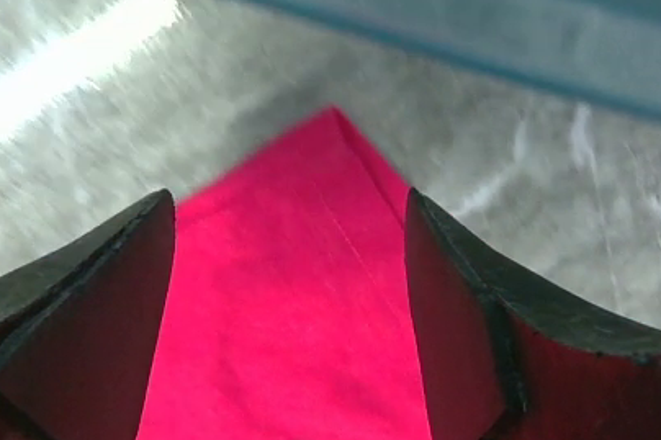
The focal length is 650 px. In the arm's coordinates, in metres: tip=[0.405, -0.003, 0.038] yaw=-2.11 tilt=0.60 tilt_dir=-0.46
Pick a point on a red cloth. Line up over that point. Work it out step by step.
Red cloth: pixel (287, 416)
Going straight down, the gripper lands at: (296, 171)
Offset right in the picture: about -0.004 m
Offset up in the picture: about -0.081 m
Picture right, in the arm's axes = (cos(yaw), sin(yaw)) = (cos(-2.11), sin(-2.11)) = (-0.513, -0.858)
Picture up, in the arm's axes = (-sin(yaw), cos(yaw)) = (0.858, -0.513)
Move = offset right * picture right + offset up * picture up = -0.004 * (-0.513, -0.858) + (-0.081) * (0.858, -0.513) = (-0.067, 0.045) m
Target = tip + move = (0.405, -0.003) + (-0.067, 0.045) = (0.338, 0.042) m
Distance to move = sqrt((-0.067)^2 + 0.045^2) = 0.081 m
Lined up already (within 0.02 m)? 0.081 >= 0.02, so no
